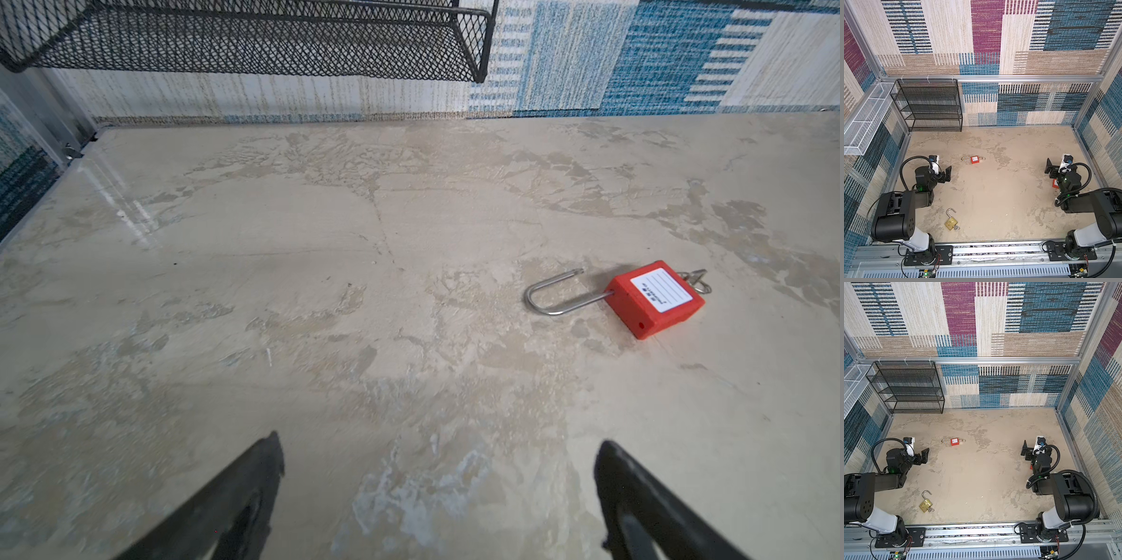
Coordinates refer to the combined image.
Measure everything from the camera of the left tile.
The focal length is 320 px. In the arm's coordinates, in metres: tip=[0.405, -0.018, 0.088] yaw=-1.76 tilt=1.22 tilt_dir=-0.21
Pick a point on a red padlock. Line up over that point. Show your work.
Red padlock: pixel (654, 298)
Spot straight below the gripper: (427, 509)
Offset right in the image: about 0.145 m
Offset up in the image: about 0.102 m
Image right, in the arm's axes = (cos(yaw), sin(yaw)) = (cos(-1.76), sin(-1.76)) = (-0.188, -0.982)
Image up, in the arm's axes = (-sin(yaw), cos(yaw)) = (0.982, -0.188)
Move = offset right * image right + offset up * image up = 0.145 * (-0.188, -0.982) + 0.102 * (0.982, -0.188) = (0.073, -0.162) m
Target = tip + move = (0.405, -0.018) + (0.073, -0.162) = (0.478, -0.180) m
Length of the move = sqrt(0.073^2 + (-0.162)^2) = 0.178 m
Lined up before the move (within 0.02 m)? 0.178 >= 0.02, so no
